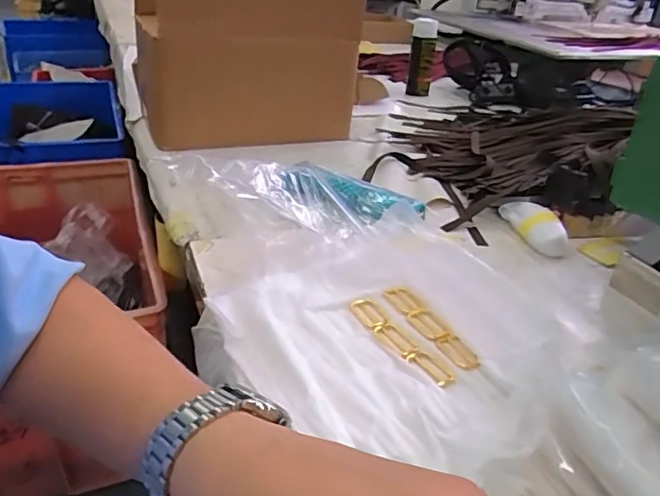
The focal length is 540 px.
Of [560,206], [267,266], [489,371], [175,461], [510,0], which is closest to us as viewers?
[175,461]

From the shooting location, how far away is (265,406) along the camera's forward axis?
0.889 feet

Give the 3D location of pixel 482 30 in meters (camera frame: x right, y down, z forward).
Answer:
(0.660, -0.943, 2.265)

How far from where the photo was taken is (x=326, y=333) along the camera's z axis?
1.781 feet

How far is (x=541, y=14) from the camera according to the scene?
238.1 centimetres

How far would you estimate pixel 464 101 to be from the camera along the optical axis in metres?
1.401

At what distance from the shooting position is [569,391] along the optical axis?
15.93 inches

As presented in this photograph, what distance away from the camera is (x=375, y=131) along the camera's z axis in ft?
3.667

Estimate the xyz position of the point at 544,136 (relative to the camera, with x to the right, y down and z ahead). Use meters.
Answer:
(0.408, -0.213, 1.007)

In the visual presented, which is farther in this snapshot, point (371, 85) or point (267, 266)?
point (371, 85)

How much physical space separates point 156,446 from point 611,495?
0.304 metres

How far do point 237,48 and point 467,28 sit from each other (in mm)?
1713

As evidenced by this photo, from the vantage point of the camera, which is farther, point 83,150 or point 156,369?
point 83,150

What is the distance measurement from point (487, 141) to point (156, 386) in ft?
3.015

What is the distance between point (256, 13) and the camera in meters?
0.934

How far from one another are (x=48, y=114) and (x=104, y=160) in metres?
0.980

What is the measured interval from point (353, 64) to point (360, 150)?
0.569ft

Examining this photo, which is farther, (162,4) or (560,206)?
(162,4)

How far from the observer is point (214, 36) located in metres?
1.012

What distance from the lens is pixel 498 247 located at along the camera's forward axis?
2.444ft

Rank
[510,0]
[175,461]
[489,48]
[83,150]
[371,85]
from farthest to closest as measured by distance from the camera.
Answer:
[510,0] > [83,150] > [489,48] > [371,85] > [175,461]

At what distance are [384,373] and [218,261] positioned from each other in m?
0.251

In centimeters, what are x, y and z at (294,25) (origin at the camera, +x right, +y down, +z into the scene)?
(-6.1, -39.0, 91.9)
